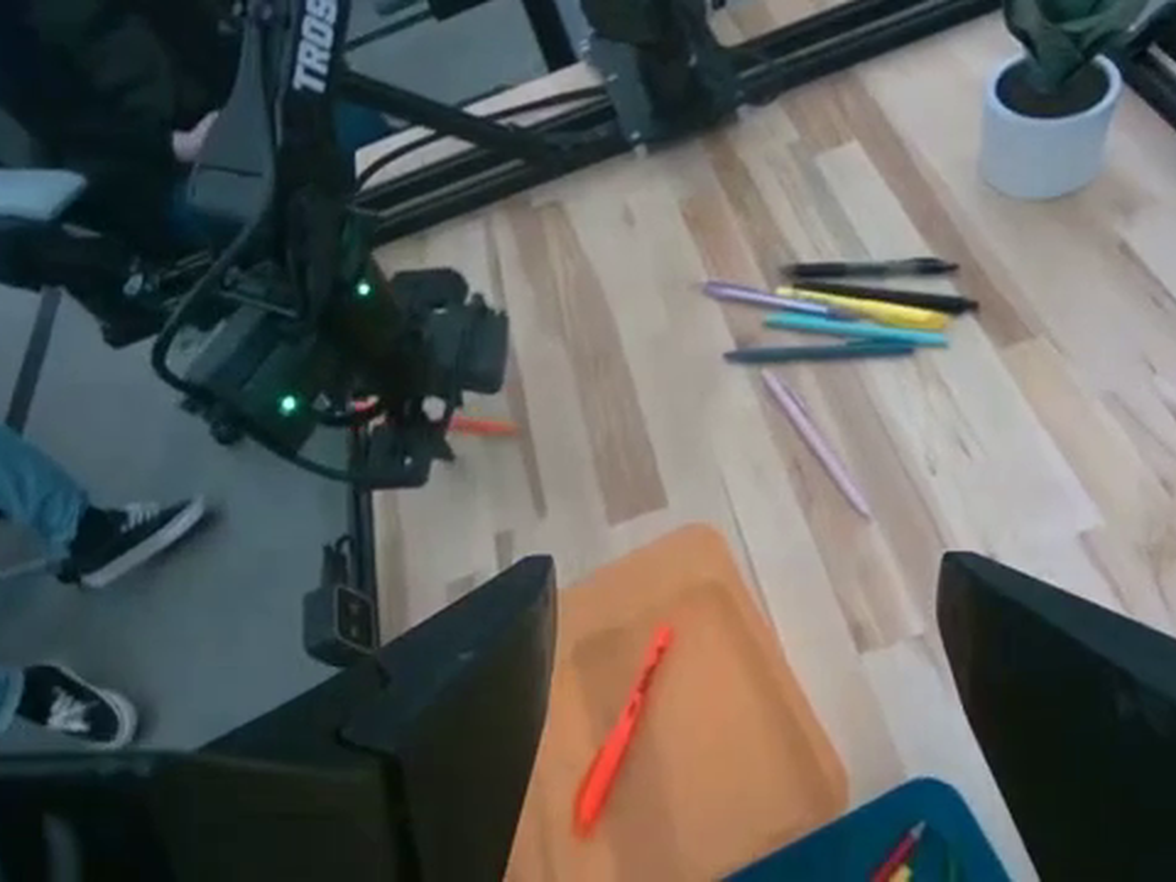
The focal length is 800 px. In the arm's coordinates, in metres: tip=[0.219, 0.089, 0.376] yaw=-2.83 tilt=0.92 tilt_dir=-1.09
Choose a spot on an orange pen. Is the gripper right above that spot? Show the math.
Orange pen: pixel (611, 755)
Going straight down, the gripper lands at: (840, 830)
Offset right in the image ~ -0.136 m
Offset up in the image ~ 0.050 m
Image right, in the arm's axes = (cos(yaw), sin(yaw)) = (cos(-2.83), sin(-2.83)) = (-0.952, -0.307)
Image up, in the arm's axes = (-sin(yaw), cos(yaw)) = (0.307, -0.952)
Move = offset right * image right + offset up * image up = -0.136 * (-0.952, -0.307) + 0.050 * (0.307, -0.952) = (0.145, -0.006) m
Target = tip + move = (0.219, 0.089) + (0.145, -0.006) = (0.364, 0.083) m
Distance to move = sqrt(0.145**2 + (-0.006)**2) = 0.145 m
Lined up (within 0.02 m)? 0.145 >= 0.02, so no
